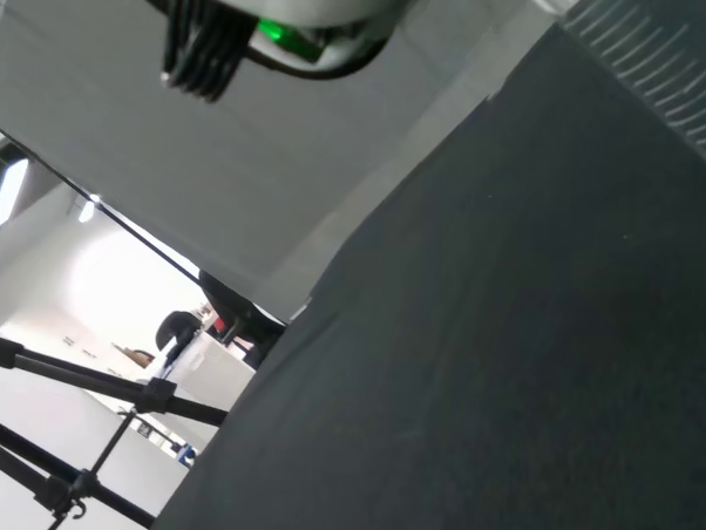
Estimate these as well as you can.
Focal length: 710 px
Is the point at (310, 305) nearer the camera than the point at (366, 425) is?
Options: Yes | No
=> No
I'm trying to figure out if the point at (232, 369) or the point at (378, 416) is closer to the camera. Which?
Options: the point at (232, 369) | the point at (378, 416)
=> the point at (378, 416)
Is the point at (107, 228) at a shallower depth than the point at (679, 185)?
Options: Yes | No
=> No
